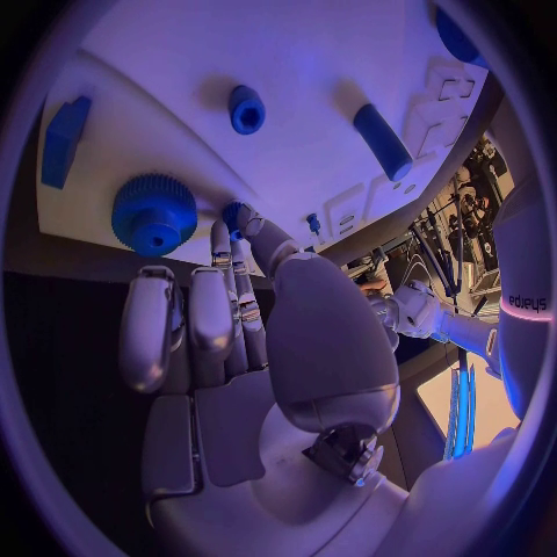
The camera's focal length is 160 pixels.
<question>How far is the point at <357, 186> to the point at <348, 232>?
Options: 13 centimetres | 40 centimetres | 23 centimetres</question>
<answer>13 centimetres</answer>
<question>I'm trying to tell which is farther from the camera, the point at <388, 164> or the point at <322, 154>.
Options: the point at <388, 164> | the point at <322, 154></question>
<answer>the point at <322, 154></answer>
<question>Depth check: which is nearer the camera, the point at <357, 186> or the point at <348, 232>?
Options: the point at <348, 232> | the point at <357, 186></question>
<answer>the point at <357, 186></answer>
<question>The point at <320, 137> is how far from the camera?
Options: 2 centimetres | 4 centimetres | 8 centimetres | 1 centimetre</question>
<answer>8 centimetres</answer>
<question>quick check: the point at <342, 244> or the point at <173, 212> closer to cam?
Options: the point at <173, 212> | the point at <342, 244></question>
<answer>the point at <173, 212></answer>
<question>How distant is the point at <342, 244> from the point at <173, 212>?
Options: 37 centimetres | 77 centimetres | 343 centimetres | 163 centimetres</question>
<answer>37 centimetres</answer>
